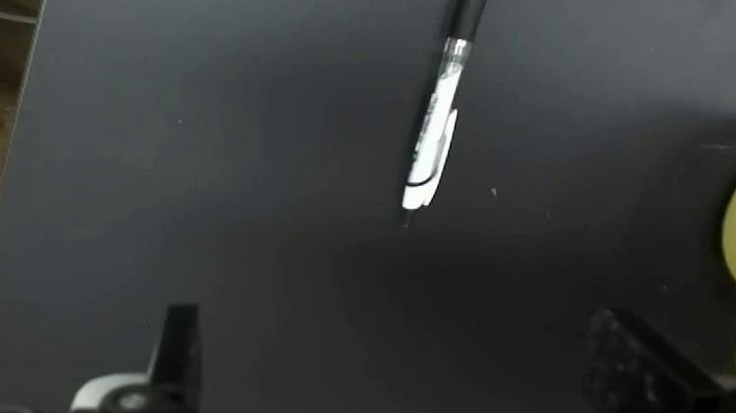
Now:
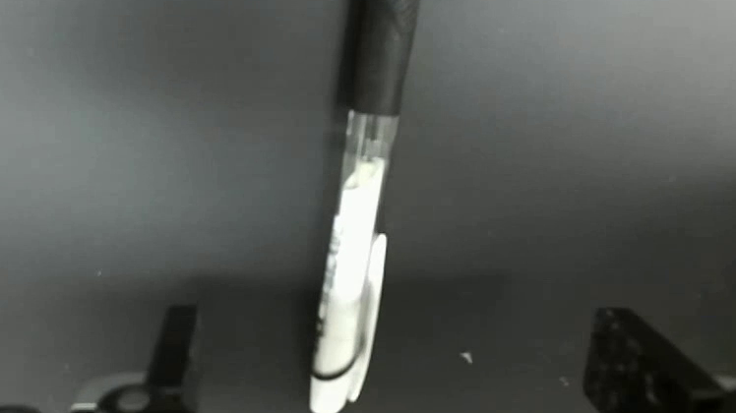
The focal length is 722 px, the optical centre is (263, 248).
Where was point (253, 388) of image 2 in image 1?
[371, 193]
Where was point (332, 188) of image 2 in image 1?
[432, 80]
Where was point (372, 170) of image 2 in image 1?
[455, 69]
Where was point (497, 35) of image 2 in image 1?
[530, 8]
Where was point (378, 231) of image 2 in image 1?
[453, 108]
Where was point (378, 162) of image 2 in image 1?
[459, 66]
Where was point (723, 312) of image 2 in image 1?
[646, 185]
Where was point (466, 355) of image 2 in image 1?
[494, 190]
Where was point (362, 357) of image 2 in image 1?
[435, 179]
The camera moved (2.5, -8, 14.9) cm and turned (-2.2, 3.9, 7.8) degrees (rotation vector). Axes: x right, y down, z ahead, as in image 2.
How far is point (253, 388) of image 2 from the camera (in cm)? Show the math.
Same point in image 1: (371, 193)
Lens distortion: small
Corrected for the turn = (371, 193) rotated by (2.2, -3.9, -7.8) degrees = (311, 155)
Shift in y = 155 - 388 = -233 px
Pixels from centre = 155 - 248 = -93 px
Depth = (focal length × move down - pixels from centre × move ahead) / shift = (722 × (-8) - (-93) × 14.9) / (-233) = (-5776 - (-1385.7)) / (-233) = -4390.3 / (-233) = 18.8 cm
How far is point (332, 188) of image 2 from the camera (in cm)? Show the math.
Same point in image 1: (432, 80)
Lens distortion: small
Corrected for the turn = (432, 80) rotated by (2.2, -3.9, -7.8) degrees = (356, 35)
Shift in y = 35 - 188 = -153 px
Pixels from centre = 35 - 248 = -213 px
Depth = (focal length × move down - pixels from centre × move ahead) / shift = (722 × (-8) - (-213) × 14.9) / (-153) = (-5776 - (-3173.7)) / (-153) = -2602.3 / (-153) = 17.0 cm
